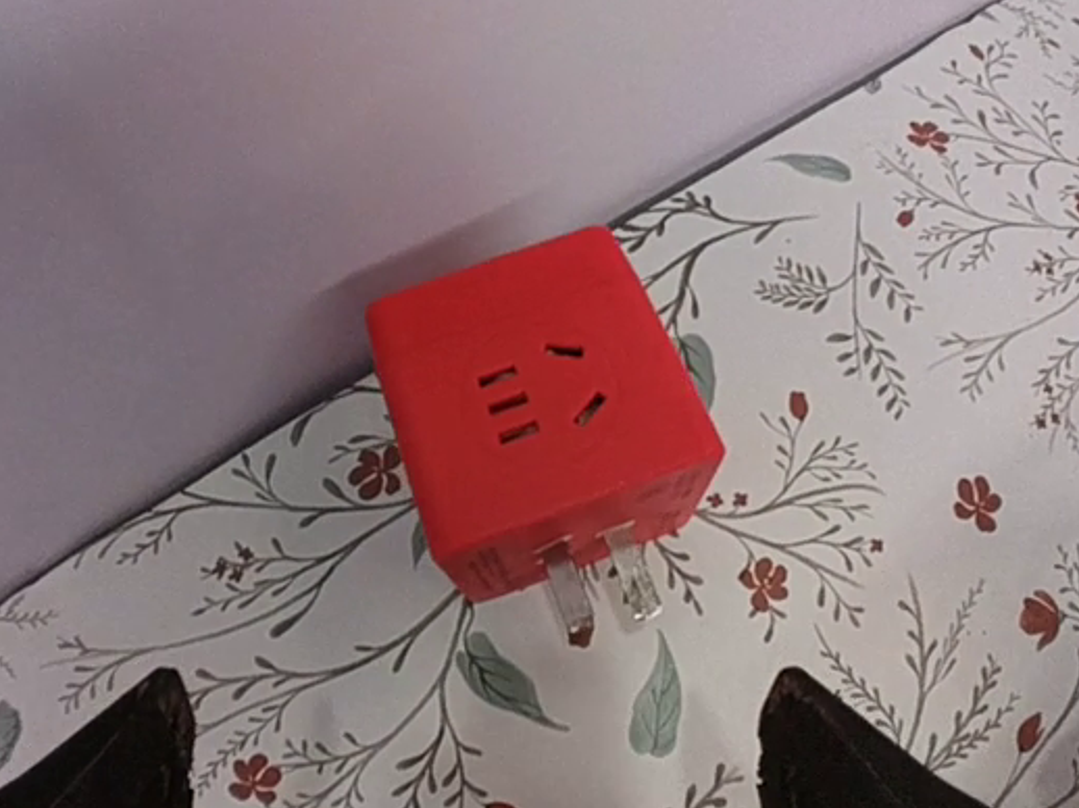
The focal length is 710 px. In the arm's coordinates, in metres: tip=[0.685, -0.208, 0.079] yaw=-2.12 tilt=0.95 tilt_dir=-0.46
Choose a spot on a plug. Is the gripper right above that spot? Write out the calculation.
Plug: at (561, 446)
Where the gripper would land: (518, 720)
Gap right in the image ≈ 0.013 m
Gap up in the image ≈ 0.049 m
Image right, in the arm's axes = (cos(yaw), sin(yaw)) = (cos(-2.12), sin(-2.12)) = (-0.522, -0.853)
Image up, in the arm's axes = (-sin(yaw), cos(yaw)) = (0.853, -0.522)
Move = gap right × image right + gap up × image up = 0.013 × (-0.522, -0.853) + 0.049 × (0.853, -0.522) = (0.035, -0.037) m
New position = tip + move = (0.685, -0.208) + (0.035, -0.037) = (0.720, -0.245) m
Distance to move = √(0.035² + (-0.037)²) = 0.051 m
Lined up (within 0.02 m)? 0.051 ≥ 0.02, so no
